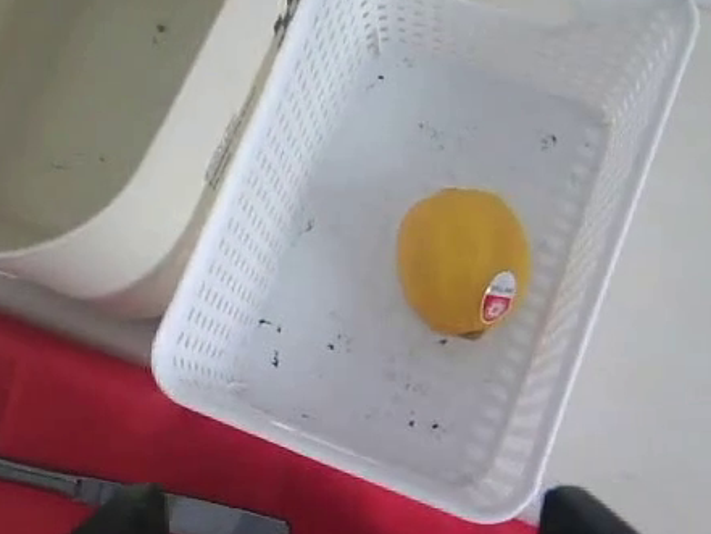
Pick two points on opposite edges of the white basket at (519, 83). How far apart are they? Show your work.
Actual size ≈ 14.5 cm
Edges: (244, 139), (612, 265)
Apparent size = √((612 - 244)² + (265 - 139)²) = 389 px
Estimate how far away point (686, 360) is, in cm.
36.2
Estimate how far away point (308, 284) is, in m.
0.38
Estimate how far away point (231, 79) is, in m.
0.29
